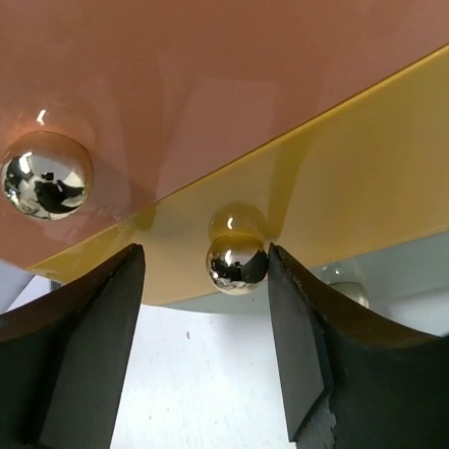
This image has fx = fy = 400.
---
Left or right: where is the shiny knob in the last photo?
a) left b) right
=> a) left
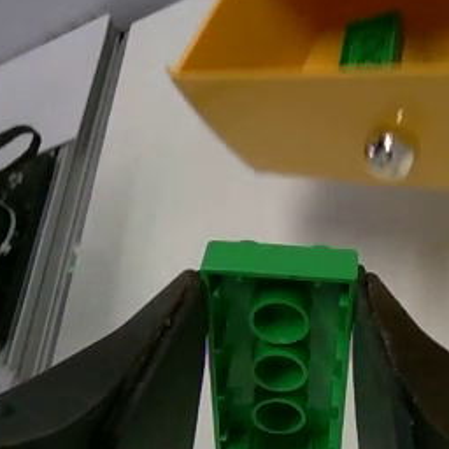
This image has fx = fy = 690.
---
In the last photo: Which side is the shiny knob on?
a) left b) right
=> b) right
